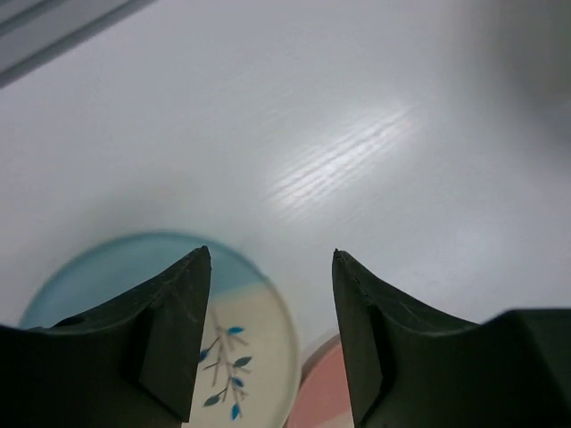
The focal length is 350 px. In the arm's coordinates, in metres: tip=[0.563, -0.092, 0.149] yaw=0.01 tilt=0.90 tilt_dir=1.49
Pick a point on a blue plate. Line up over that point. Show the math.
Blue plate: pixel (259, 357)
Going straight down, the gripper lands at: (260, 242)
Error right in the picture ≈ -0.002 m
Error up in the picture ≈ -0.089 m
Picture right, in the arm's axes = (cos(yaw), sin(yaw)) = (cos(0.01), sin(0.01)) = (1.000, 0.010)
Picture up, in the arm's axes = (-sin(yaw), cos(yaw)) = (-0.010, 1.000)
Move = error right * picture right + error up * picture up = -0.002 * (1.000, 0.010) + (-0.089) * (-0.010, 1.000) = (-0.001, -0.089) m
New position = tip + move = (0.563, -0.092) + (-0.001, -0.089) = (0.562, -0.181) m
Distance to move = sqrt((-0.001)^2 + (-0.089)^2) = 0.089 m
Lined up to begin with (within 0.02 m)? 0.089 >= 0.02, so no
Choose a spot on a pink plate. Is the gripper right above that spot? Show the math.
Pink plate: pixel (326, 392)
Going straight down, the gripper lands at: (260, 242)
Error right in the picture ≈ 0.053 m
Error up in the picture ≈ -0.123 m
Picture right, in the arm's axes = (cos(yaw), sin(yaw)) = (cos(0.01), sin(0.01)) = (1.000, 0.010)
Picture up, in the arm's axes = (-sin(yaw), cos(yaw)) = (-0.010, 1.000)
Move = error right * picture right + error up * picture up = 0.053 * (1.000, 0.010) + (-0.123) * (-0.010, 1.000) = (0.054, -0.122) m
New position = tip + move = (0.563, -0.092) + (0.054, -0.122) = (0.617, -0.214) m
Distance to move = sqrt(0.054^2 + (-0.122)^2) = 0.133 m
Lined up (within 0.02 m)? 0.133 >= 0.02, so no
